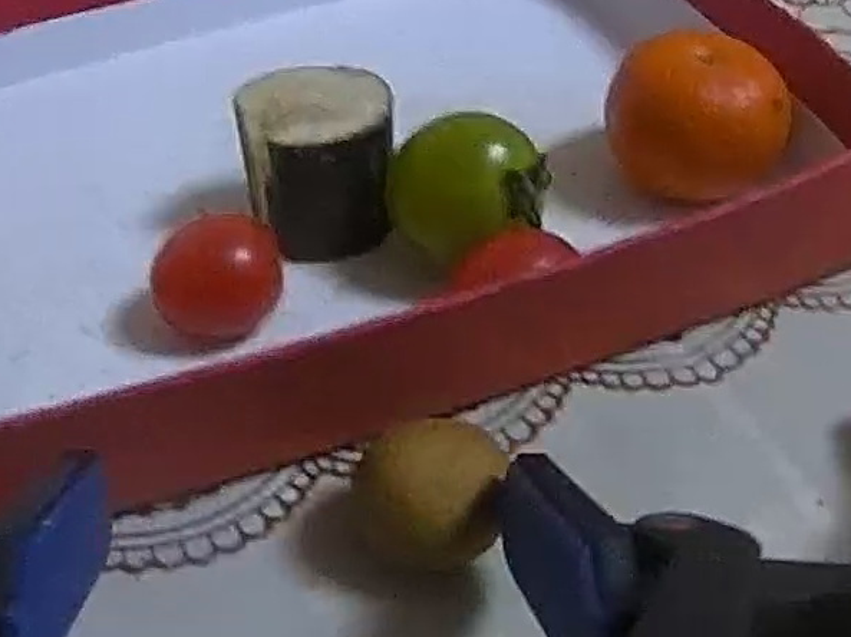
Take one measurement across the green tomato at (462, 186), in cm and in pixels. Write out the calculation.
Real size: about 3.4 cm
Edge pixels: (391, 223), (538, 148)
Size in pixels = sqrt((538 - 391)^2 + (223 - 148)^2) = 165 px
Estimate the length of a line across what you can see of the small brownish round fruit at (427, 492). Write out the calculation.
Real size: about 2.4 cm
Edge pixels: (412, 568), (442, 417)
Size in pixels = sqrt((442 - 412)^2 + (568 - 417)^2) = 154 px
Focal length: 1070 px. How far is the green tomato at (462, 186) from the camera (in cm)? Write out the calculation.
Depth = focal length * real size / size in pixels = 1070 * 3.4 / 165 = 22.0 cm
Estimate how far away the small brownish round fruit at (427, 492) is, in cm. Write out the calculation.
Depth = focal length * real size / size in pixels = 1070 * 2.4 / 154 = 16.7 cm
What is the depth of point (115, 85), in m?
0.315
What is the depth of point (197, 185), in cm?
26.8
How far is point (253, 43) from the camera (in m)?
0.327
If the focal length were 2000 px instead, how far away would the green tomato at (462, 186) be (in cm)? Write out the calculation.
Depth = focal length * real size / size in pixels = 2000 * 3.4 / 165 = 41.2 cm
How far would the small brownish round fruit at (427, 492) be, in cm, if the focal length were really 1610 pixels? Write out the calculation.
Depth = focal length * real size / size in pixels = 1610 * 2.4 / 154 = 25.1 cm
